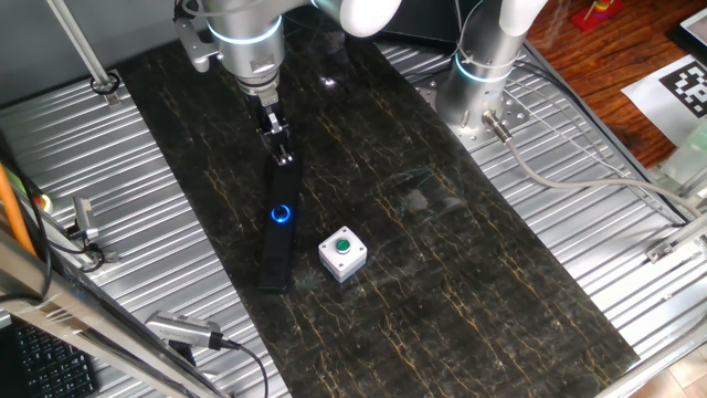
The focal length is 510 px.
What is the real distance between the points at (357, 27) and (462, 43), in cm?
48.5
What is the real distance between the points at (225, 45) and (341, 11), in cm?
17.7
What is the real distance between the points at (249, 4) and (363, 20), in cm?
14.3
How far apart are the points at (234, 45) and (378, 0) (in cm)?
21.2
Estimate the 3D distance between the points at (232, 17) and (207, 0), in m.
0.035
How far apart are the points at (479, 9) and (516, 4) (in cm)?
9.5
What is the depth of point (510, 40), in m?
0.983
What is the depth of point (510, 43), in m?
0.992
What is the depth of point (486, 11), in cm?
94.8
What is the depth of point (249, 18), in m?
0.645
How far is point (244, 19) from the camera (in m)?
0.645
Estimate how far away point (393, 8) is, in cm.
65.5
